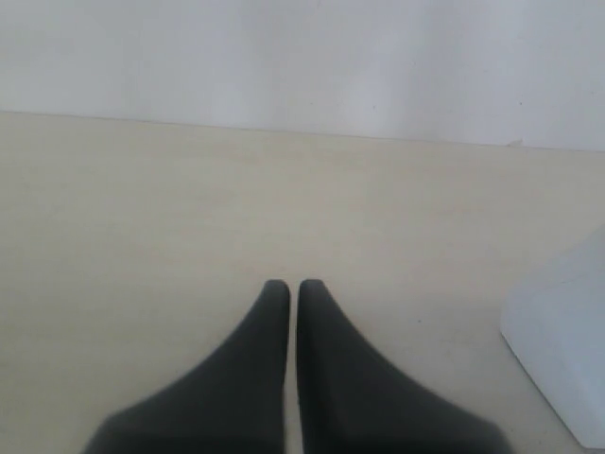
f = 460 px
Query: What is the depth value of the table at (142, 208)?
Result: approx. 0.488 m
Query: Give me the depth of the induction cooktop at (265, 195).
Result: I can't find the induction cooktop in this picture.
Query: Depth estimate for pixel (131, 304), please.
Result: approx. 0.373 m
